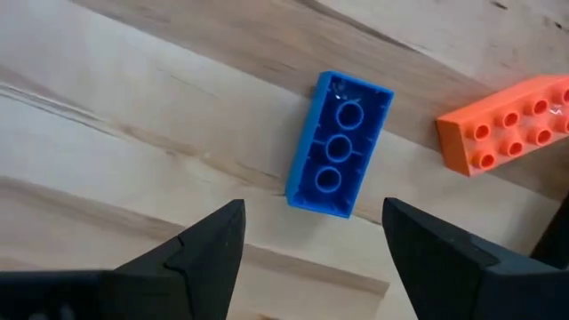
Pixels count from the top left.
(1) If image x increased to the left instead, would the x of the blue block near (339, 159) minus the x of the red block near (510, 124) be positive or negative? Return JSON.
Solution: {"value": "positive"}
(2) In a horizontally flipped copy of this photo, which side of the red block near (510, 124) would the blue block near (339, 159) be on: left or right? Return JSON.
Solution: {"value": "right"}
